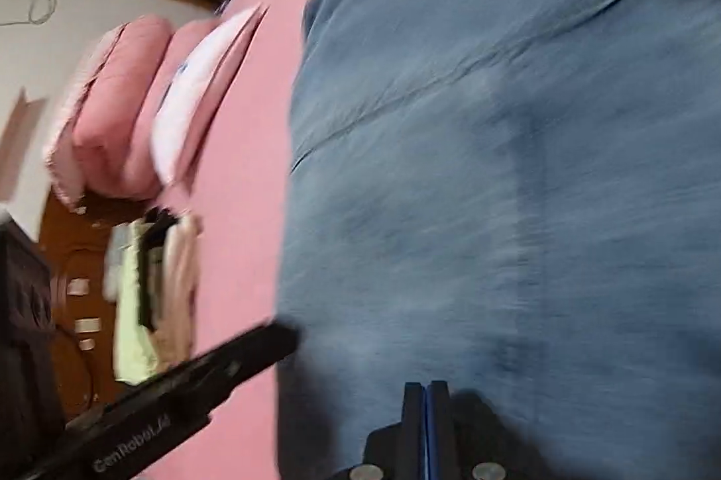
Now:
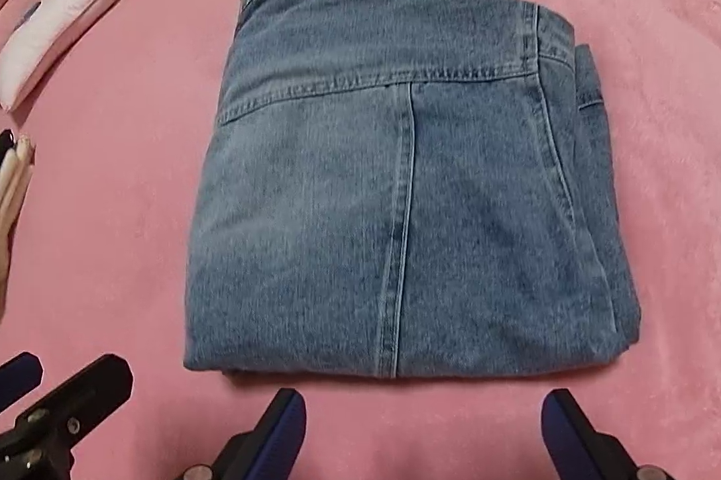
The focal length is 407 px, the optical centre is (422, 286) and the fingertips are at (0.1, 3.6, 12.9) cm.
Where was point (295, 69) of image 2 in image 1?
[344, 87]
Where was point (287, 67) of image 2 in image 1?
[335, 89]
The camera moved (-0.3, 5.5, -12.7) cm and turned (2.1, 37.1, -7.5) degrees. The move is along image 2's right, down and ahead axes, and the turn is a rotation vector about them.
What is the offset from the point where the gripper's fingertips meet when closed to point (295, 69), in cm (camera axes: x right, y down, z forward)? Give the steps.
Same point in image 1: (344, 87)
Lens distortion: too large to triangulate
Depth ≈ 25.4 cm
Right of the camera ≈ -9.2 cm
Down from the camera ≈ -15.8 cm
From the fingertips = (right, down, depth) − fingertips = (-9.2, -15.8, 25.4) − (0.1, 3.6, 12.9) = (-9.3, -19.4, 12.5) cm
Between the fingers? no
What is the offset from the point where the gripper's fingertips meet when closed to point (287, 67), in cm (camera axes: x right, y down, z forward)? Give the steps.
Same point in image 1: (335, 89)
Lens distortion: too large to triangulate
Depth ≈ 25.5 cm
Right of the camera ≈ -9.9 cm
Down from the camera ≈ -16.1 cm
From the fingertips = (right, down, depth) − fingertips = (-9.9, -16.1, 25.5) − (0.1, 3.6, 12.9) = (-10.0, -19.7, 12.6) cm
Between the fingers? no
